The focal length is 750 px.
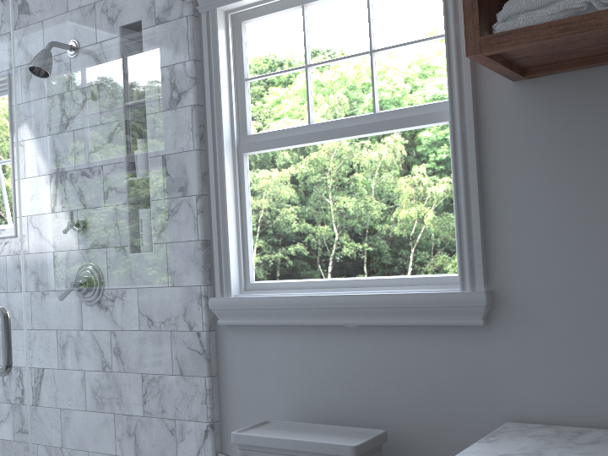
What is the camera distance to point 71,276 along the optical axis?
5.20 meters

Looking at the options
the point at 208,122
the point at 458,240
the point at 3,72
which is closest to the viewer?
the point at 458,240

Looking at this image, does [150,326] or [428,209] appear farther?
[428,209]

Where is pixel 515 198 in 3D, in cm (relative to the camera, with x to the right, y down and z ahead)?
(59, -8, 208)

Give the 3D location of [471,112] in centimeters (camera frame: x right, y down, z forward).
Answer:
(48, -33, 213)

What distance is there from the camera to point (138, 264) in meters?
5.40

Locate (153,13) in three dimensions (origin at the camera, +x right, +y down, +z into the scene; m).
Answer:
(-1.31, -1.86, 6.52)

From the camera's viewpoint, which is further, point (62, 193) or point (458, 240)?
point (62, 193)

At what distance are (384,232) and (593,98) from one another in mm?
12713

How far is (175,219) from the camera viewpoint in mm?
5725

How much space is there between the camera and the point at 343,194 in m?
15.0

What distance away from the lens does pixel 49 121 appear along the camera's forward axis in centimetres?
578

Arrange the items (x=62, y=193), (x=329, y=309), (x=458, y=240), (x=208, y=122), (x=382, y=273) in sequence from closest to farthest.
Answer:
(x=458, y=240) → (x=329, y=309) → (x=208, y=122) → (x=62, y=193) → (x=382, y=273)

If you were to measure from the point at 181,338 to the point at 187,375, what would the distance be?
10.6 inches

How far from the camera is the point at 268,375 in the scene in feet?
8.38

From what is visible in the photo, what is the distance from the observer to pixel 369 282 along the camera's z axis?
2381 mm

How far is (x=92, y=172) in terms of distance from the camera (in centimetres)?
565

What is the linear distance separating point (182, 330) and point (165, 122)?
179 cm

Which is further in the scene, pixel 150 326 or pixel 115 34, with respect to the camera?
pixel 115 34

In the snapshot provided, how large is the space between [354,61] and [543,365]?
14.1 metres

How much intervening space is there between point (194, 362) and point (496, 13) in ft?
12.8

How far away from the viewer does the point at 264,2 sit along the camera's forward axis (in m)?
2.60

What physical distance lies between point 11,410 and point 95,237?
4.30ft
